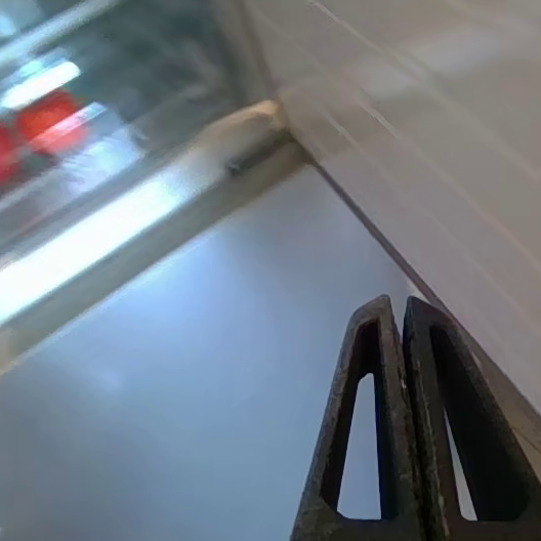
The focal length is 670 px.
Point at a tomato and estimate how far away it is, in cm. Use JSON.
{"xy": [51, 126], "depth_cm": 67.2}
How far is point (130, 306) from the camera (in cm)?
70.4
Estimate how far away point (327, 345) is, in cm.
90.1
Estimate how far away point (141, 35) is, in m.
0.661
